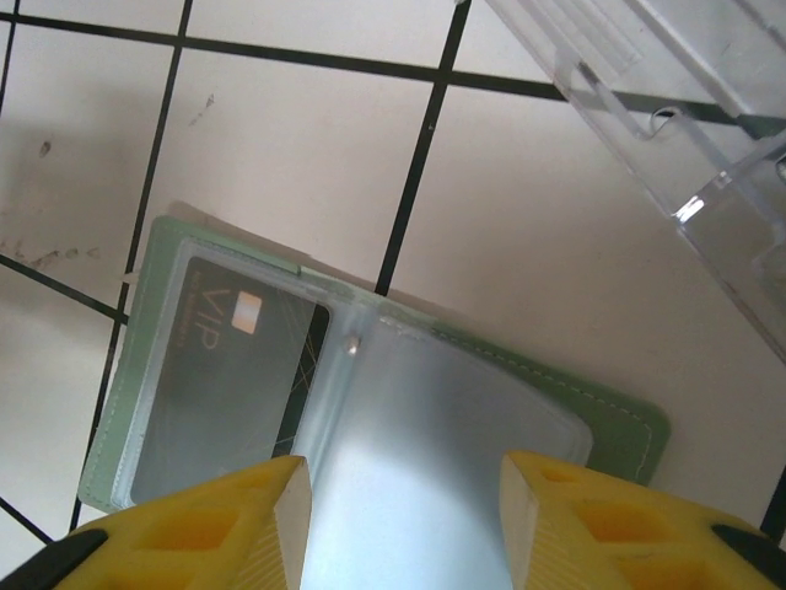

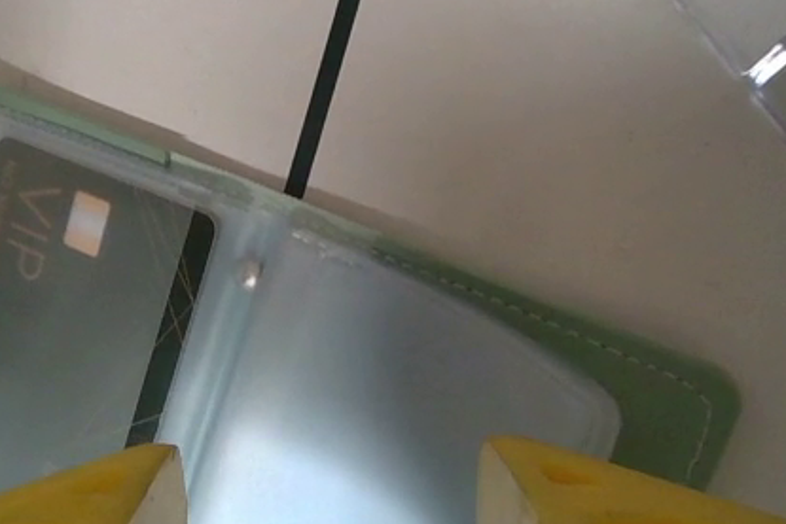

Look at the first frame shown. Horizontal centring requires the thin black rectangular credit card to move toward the right.
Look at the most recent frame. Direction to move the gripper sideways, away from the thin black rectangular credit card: right.
